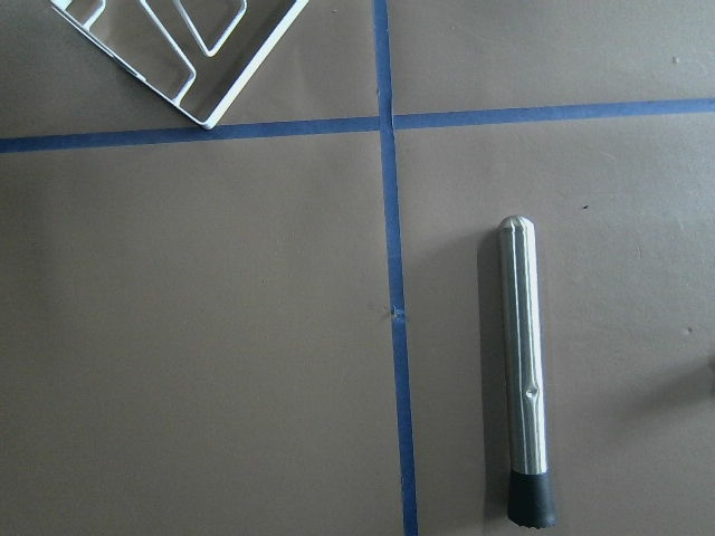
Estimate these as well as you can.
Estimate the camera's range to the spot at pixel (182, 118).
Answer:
approximately 35.7 cm
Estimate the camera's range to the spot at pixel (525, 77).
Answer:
approximately 36.3 cm
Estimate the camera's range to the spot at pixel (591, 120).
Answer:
approximately 36.4 cm
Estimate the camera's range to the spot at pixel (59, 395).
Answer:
approximately 36.0 cm
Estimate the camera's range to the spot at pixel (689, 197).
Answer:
approximately 36.7 cm
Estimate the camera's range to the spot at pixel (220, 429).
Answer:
approximately 36.4 cm
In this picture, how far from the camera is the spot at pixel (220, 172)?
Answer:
approximately 36.0 cm
